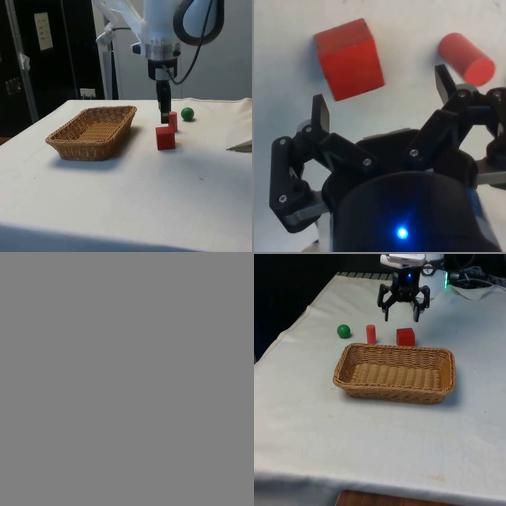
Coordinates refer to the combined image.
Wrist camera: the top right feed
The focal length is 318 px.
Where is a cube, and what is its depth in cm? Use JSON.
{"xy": [350, 58], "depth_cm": 26.7}
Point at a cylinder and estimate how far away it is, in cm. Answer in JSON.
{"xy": [465, 58], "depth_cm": 28.0}
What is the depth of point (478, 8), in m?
0.30
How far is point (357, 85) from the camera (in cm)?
28.3
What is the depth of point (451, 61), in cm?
30.0
